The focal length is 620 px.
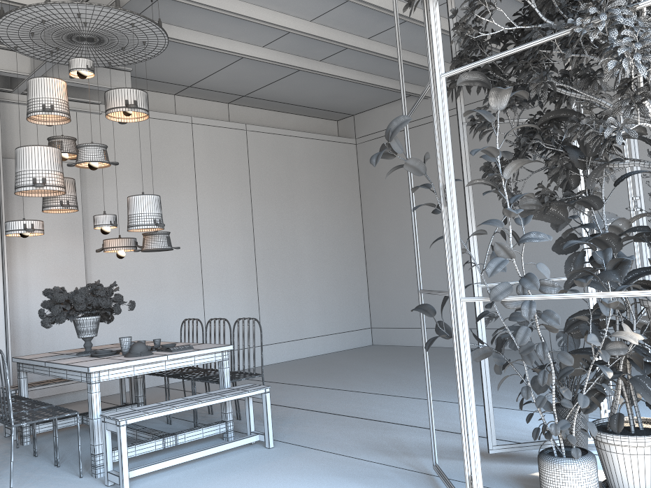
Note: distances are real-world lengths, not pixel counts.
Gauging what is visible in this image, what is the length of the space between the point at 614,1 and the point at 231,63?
676 centimetres

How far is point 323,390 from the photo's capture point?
720 cm

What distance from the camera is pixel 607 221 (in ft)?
12.8

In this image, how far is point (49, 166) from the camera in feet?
17.5

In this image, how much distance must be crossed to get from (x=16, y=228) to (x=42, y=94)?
1.26 metres

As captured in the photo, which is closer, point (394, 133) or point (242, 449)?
point (394, 133)

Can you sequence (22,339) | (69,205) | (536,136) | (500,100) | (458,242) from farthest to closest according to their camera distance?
(22,339) → (69,205) → (536,136) → (458,242) → (500,100)

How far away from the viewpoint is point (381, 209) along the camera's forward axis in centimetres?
1125

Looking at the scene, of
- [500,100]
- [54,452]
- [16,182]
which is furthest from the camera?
[16,182]

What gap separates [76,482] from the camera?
4.39 meters

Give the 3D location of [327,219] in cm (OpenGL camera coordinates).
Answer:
(4, 43, -1101)

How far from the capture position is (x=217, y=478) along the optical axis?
4.21 meters

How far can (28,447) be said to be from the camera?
5.56m

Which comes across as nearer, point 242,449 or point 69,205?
point 242,449

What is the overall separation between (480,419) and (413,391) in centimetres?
149

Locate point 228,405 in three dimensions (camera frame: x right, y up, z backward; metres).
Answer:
(-0.82, -1.36, -5.22)

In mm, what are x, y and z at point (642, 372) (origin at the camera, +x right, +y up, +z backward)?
(1631, -664, -3189)

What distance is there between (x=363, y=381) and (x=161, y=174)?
4086 millimetres

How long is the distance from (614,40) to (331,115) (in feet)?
30.6

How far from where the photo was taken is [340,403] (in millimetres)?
6365

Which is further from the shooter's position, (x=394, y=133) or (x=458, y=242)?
(x=394, y=133)

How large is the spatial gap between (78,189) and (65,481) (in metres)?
4.39

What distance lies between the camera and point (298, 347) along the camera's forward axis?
10293 millimetres
